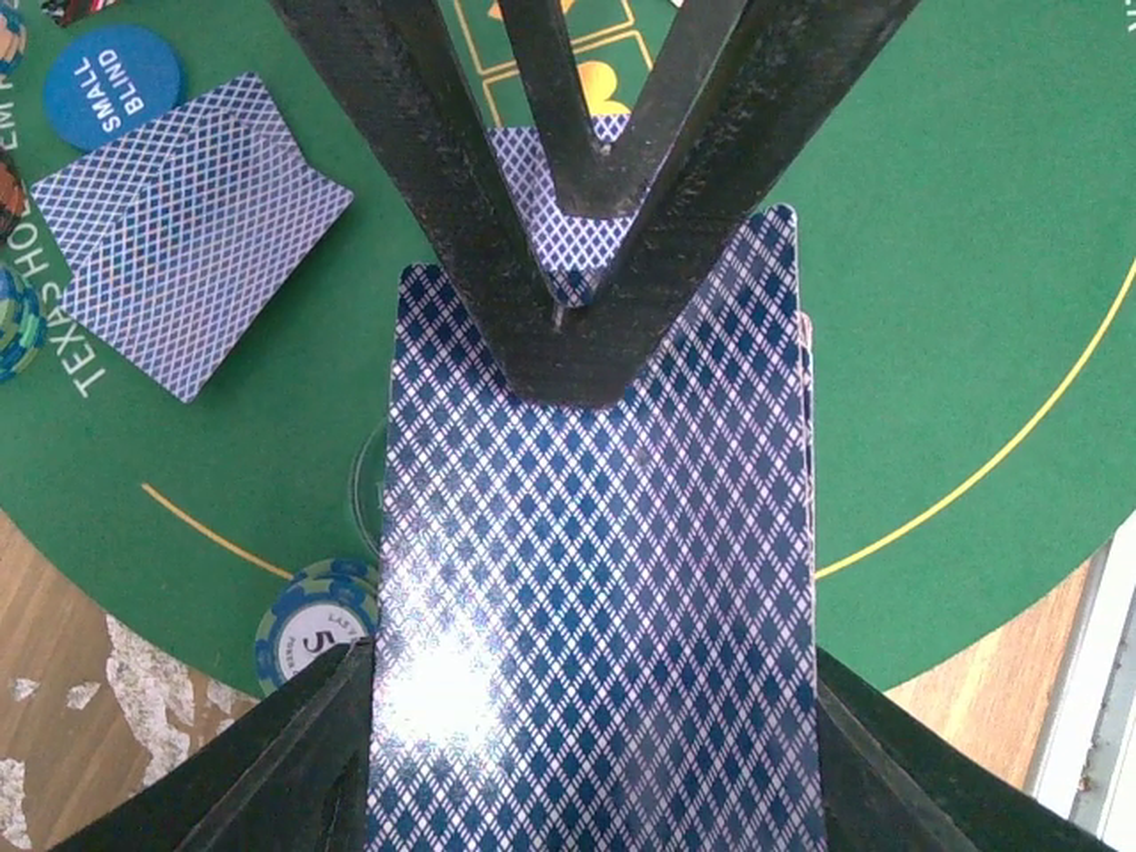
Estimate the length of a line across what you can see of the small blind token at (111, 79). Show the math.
True size: about 4.8 cm
Edge pixels: (47, 113), (172, 49)
Size in pixels = sqrt((172 - 47)^2 + (113 - 49)^2) = 140 px
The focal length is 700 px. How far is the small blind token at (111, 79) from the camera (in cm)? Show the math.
Distance from the camera = focal length * true size / size in pixels = 700 * 4.8 / 140 = 24.0 cm
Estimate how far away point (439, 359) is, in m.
0.09
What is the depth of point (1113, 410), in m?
0.20
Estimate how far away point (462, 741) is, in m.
0.08
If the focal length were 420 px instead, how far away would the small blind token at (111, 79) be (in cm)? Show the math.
Distance from the camera = focal length * true size / size in pixels = 420 * 4.8 / 140 = 14.4 cm
